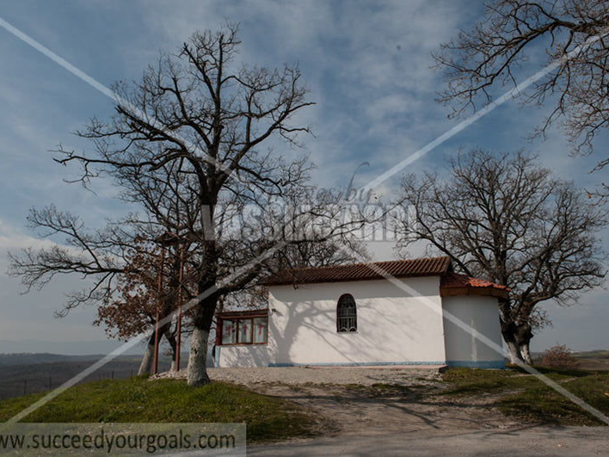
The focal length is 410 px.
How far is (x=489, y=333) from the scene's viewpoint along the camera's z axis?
61.7ft

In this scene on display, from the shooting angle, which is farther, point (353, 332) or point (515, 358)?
point (515, 358)

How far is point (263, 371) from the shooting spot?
60.7 feet

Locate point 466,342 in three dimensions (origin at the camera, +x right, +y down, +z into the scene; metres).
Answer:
(7.38, 5.21, 18.56)

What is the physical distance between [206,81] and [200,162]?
9.07ft

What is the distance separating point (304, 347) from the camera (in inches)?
822

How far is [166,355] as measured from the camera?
101ft

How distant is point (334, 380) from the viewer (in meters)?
15.3

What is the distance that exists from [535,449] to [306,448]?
3821mm

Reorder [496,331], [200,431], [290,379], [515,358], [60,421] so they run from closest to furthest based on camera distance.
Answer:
[200,431], [60,421], [290,379], [496,331], [515,358]

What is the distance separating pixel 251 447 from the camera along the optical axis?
7.52m

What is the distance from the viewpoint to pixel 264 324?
73.6 ft

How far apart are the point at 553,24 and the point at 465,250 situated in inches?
787

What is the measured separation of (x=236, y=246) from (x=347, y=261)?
2236cm

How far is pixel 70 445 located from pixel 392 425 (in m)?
6.81

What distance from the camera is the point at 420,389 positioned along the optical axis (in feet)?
44.9

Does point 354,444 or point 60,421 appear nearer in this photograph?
point 354,444

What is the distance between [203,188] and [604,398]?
13142 millimetres

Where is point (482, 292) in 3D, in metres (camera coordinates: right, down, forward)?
(8.20, 2.95, 18.83)

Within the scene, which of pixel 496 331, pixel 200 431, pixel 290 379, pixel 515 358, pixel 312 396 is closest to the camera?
pixel 200 431

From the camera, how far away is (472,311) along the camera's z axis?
18838mm

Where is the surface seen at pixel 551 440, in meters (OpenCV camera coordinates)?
(4.61, 3.95, 7.58)
